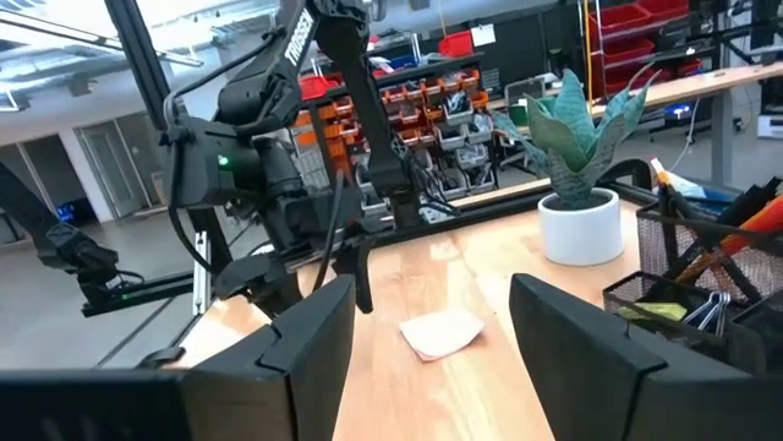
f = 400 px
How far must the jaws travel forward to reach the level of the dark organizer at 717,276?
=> 19.8 cm
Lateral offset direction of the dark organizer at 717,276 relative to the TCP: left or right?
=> right
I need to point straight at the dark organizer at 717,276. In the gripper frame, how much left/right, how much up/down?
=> right 26.2 cm, then down 10.2 cm
